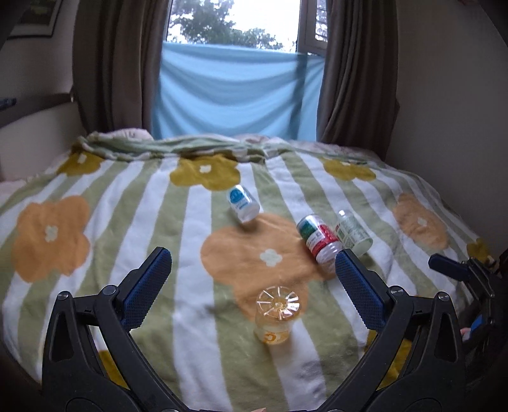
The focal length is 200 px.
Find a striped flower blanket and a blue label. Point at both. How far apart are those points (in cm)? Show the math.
Striped flower blanket: at (95, 203), depth: about 41.7 cm
Blue label: at (243, 203), depth: about 45.9 cm
Gap across the image: about 42.0 cm
Depth gap = 45.9 - 41.7 = 4.2 cm
Straight-line distance = sqrt(gap across the image^2 + depth gap^2) = sqrt(42.0^2 + 4.2^2) = 42.2 cm
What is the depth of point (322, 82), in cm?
105.8
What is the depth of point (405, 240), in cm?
43.4
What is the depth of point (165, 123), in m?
1.096
